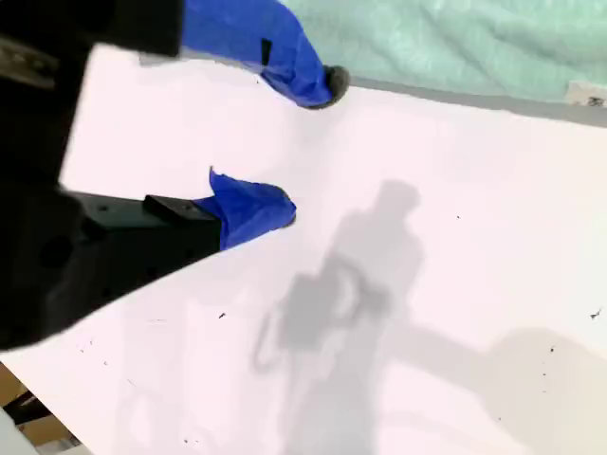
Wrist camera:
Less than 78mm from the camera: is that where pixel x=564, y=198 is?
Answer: No.
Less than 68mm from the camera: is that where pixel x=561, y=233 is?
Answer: No.
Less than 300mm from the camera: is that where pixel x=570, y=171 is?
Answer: Yes.
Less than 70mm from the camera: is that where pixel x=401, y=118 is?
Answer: No.
